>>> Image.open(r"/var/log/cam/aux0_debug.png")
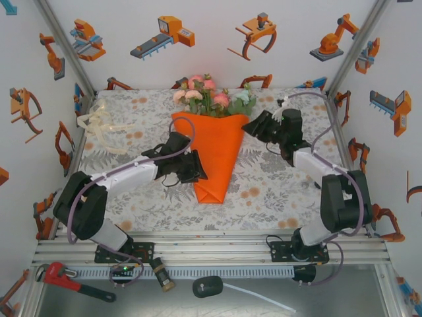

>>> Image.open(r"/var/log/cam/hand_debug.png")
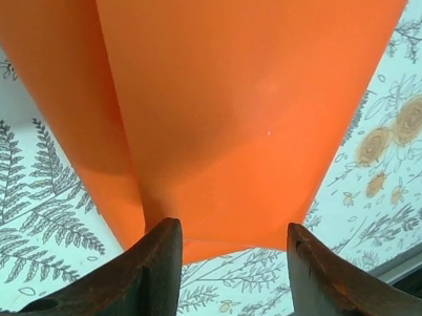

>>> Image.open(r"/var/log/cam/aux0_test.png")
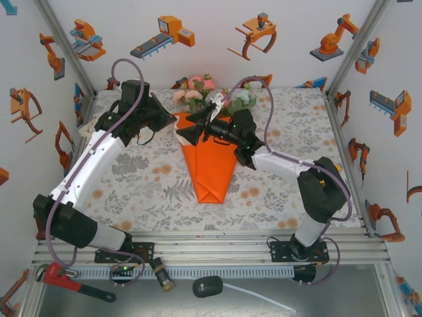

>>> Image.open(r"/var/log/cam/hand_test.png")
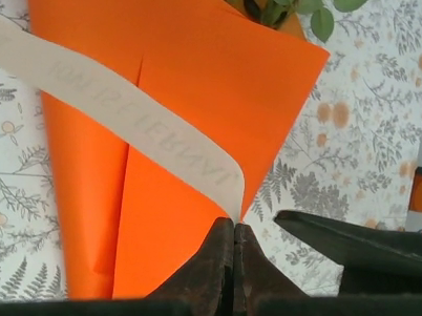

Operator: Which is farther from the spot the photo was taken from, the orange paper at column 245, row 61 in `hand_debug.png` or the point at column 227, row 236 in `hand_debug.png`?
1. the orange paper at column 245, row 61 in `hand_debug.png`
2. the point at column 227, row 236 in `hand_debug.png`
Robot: 2
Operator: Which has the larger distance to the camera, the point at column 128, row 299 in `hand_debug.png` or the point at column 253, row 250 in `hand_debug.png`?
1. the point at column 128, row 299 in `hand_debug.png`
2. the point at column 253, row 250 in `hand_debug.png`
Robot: 2
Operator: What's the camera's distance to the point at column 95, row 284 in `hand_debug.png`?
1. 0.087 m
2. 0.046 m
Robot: 1
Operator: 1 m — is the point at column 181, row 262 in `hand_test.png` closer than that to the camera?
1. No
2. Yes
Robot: 2
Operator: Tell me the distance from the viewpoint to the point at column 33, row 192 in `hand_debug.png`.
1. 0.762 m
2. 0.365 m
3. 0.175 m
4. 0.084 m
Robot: 3
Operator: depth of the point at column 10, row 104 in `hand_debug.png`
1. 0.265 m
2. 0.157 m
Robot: 2
